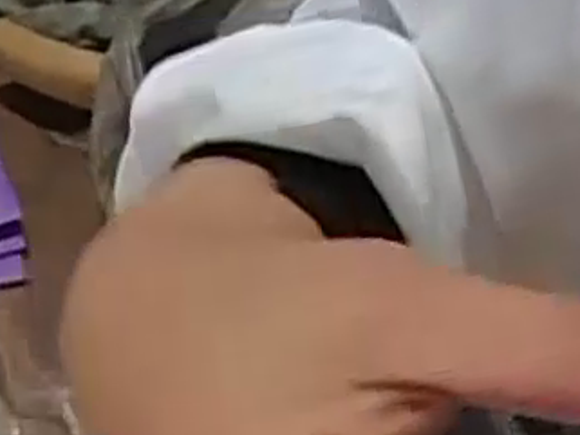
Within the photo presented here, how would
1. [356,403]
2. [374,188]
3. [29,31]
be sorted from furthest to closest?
[29,31] > [374,188] > [356,403]

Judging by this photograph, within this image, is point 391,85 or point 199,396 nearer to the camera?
point 199,396

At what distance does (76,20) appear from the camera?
88.0 centimetres

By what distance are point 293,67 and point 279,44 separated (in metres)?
0.010

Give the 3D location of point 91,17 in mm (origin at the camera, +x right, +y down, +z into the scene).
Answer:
(-148, -150, 878)

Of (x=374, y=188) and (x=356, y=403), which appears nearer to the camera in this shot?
(x=356, y=403)

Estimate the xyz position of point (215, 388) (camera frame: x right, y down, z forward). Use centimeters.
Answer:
(-1.1, 2.6, 18.3)

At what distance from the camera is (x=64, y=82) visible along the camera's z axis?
0.854 meters

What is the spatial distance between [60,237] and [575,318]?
26.84 inches

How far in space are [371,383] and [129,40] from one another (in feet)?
2.059

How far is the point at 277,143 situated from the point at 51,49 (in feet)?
2.024

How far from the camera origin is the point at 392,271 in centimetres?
18.9

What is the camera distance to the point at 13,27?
0.874 metres

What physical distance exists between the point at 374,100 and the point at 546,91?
45 millimetres

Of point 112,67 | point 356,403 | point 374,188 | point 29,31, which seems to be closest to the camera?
point 356,403

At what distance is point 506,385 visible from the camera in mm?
176

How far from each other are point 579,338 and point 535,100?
0.091 meters

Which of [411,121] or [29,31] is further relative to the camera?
[29,31]

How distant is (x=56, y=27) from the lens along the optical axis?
883 millimetres

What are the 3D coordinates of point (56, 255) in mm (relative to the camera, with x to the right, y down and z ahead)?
(-161, 26, 809)

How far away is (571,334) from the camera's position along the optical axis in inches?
6.96

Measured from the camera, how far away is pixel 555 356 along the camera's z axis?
176 mm

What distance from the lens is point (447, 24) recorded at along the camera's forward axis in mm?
294
